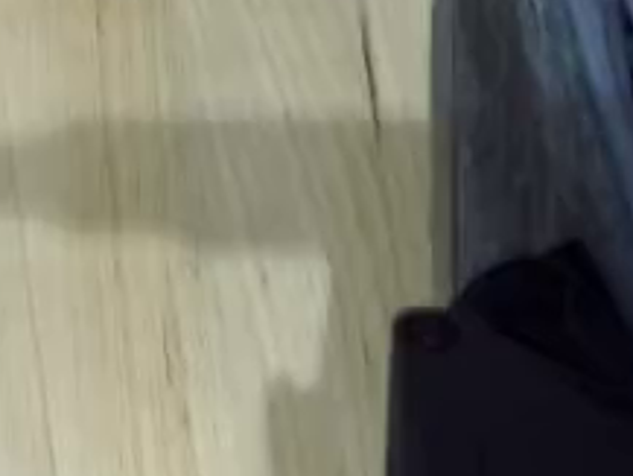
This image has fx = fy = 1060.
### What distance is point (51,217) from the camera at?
27.0 centimetres

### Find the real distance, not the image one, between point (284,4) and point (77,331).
9.7 centimetres

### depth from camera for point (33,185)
27.0 centimetres

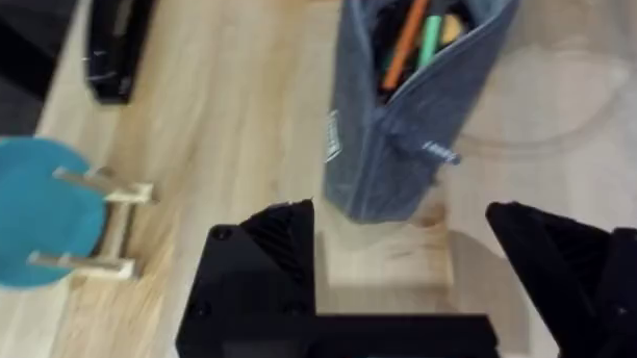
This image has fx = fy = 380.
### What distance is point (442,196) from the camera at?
31.1 centimetres

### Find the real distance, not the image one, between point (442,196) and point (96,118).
34.7 centimetres

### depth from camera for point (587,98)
32.0 centimetres

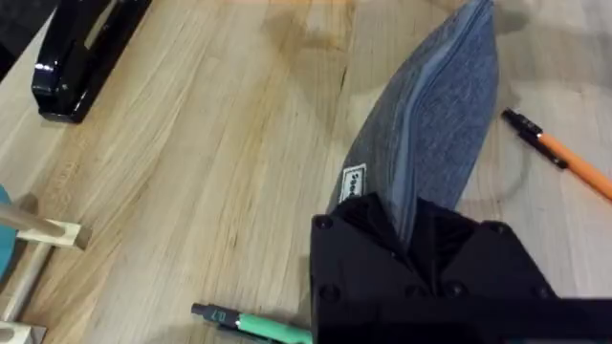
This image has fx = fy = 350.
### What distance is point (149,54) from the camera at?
34.0 centimetres

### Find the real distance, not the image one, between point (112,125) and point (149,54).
8.4 centimetres

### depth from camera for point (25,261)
24.8 centimetres

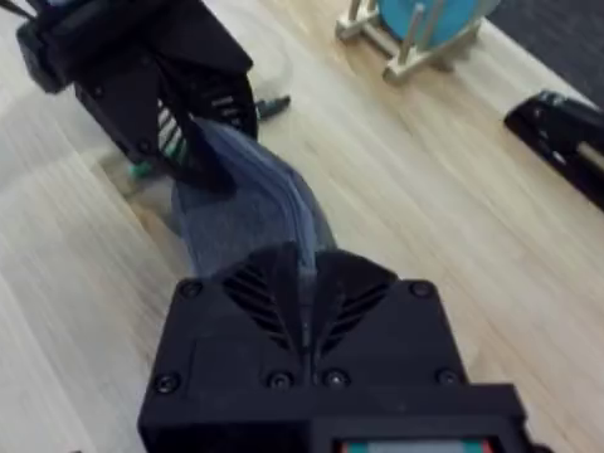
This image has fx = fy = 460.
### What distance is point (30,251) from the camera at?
31.5 centimetres

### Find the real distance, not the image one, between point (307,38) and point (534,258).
28.3 centimetres

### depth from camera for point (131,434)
27.0 centimetres

